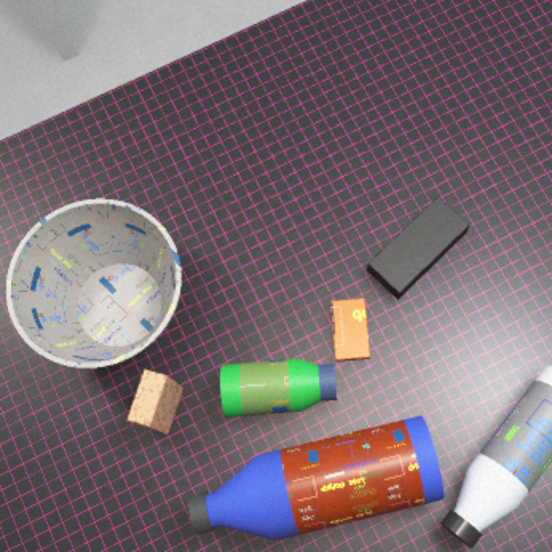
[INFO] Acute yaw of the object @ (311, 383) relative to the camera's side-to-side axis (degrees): 4
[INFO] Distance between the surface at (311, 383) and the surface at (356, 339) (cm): 6
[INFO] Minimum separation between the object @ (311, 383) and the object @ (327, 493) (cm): 3
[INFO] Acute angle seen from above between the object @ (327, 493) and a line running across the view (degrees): 12
